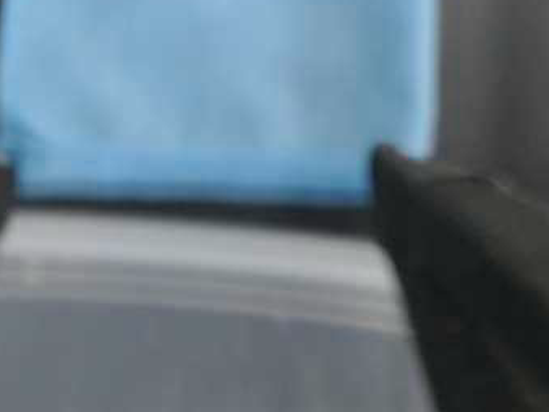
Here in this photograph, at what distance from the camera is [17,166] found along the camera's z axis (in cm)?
33.7

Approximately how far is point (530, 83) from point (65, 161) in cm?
17.2

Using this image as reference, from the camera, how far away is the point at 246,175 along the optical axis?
0.344m

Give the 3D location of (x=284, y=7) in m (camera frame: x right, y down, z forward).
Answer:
(0.003, -0.067, 0.347)

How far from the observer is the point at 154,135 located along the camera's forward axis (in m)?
0.340

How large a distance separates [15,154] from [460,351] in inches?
8.98

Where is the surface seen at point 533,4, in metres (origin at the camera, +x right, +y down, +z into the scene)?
(0.097, -0.075, 0.386)

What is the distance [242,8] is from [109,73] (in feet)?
0.164

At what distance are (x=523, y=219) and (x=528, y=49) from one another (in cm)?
27.3

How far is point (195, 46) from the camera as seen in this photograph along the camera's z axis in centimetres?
34.2

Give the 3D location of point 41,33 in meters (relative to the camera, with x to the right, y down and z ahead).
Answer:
(-0.078, -0.057, 0.336)

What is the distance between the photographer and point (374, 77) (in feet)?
1.146

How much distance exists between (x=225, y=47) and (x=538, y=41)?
4.79 inches

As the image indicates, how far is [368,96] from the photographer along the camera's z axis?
13.73 inches

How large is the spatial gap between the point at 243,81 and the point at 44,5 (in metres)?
0.071

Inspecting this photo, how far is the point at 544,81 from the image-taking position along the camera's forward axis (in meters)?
0.383

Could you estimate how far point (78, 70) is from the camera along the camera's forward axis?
0.337 m

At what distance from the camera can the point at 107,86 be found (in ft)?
1.109
